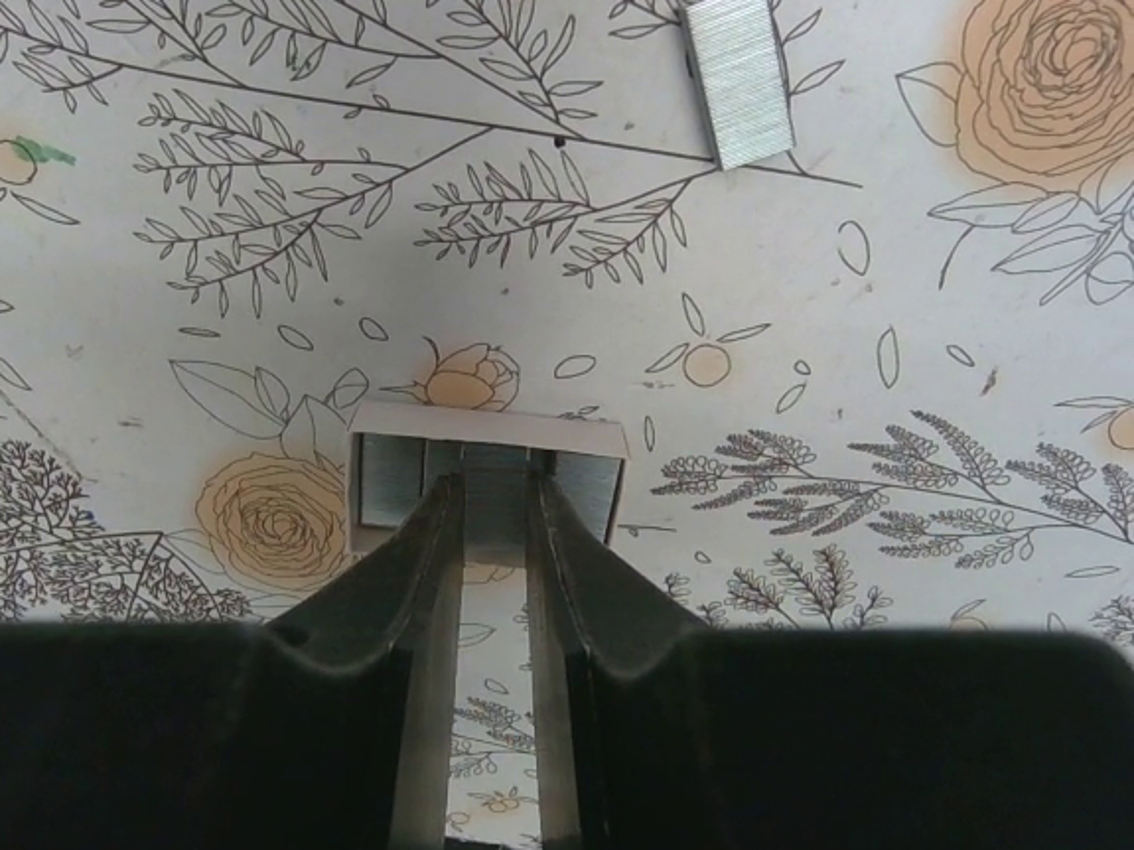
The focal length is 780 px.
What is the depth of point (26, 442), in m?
0.165
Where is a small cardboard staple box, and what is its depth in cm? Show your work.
Pixel: (405, 444)
Endpoints: (477, 560), (490, 412)
Size in pixels = √((490 − 477)² + (560 − 412)²) = 149 px
Actual size ≈ 3.1 cm
Depth = focal length × actual size ÷ size in pixels = 780 × 3.1 ÷ 149 = 16.2 cm
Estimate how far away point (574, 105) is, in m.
0.128
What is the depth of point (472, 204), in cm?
13.7
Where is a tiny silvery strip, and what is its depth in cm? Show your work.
Pixel: (728, 26)
Endpoints: (701, 85), (779, 66)
Size in pixels = √((779 − 701)² + (85 − 66)²) = 80 px
Actual size ≈ 1.3 cm
Depth = focal length × actual size ÷ size in pixels = 780 × 1.3 ÷ 80 = 12.7 cm
